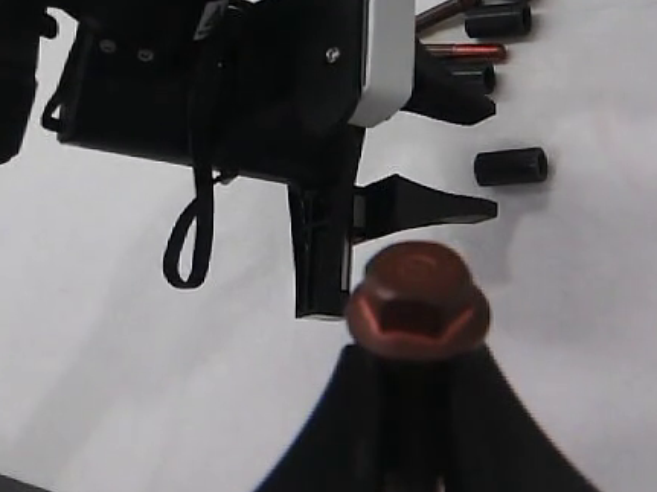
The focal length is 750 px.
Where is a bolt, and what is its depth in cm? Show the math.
Pixel: (418, 308)
Edges: (349, 302), (487, 302)
Apparent size = 487 - 349 = 138 px
Physical size ≈ 1.8 cm
Depth = focal length · physical size / apparent size = 750 · 1.8 / 138 = 9.8 cm
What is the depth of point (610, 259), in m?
0.348
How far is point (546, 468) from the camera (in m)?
0.081
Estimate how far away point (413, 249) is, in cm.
10.1
